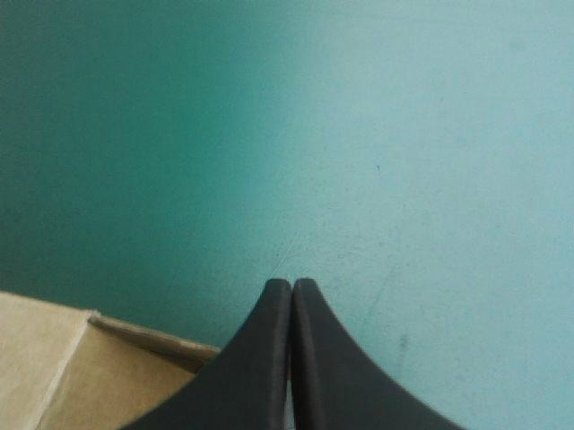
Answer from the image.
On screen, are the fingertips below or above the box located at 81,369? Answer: Above.
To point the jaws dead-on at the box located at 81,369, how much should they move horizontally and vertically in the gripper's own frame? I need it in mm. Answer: 162 mm left; 179 mm down.
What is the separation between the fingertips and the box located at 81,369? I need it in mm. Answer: 298 mm.
